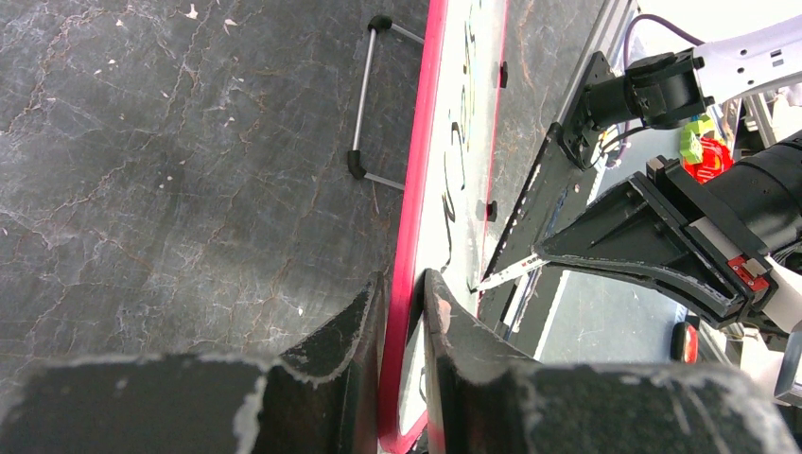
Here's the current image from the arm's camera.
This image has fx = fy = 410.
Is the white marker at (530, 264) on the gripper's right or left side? right
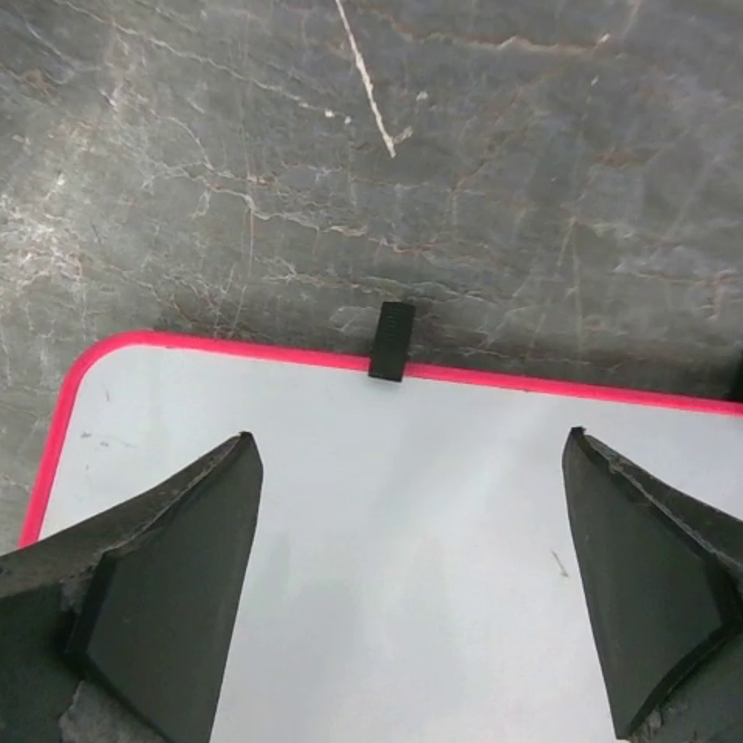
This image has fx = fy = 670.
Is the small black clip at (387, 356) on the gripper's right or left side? left
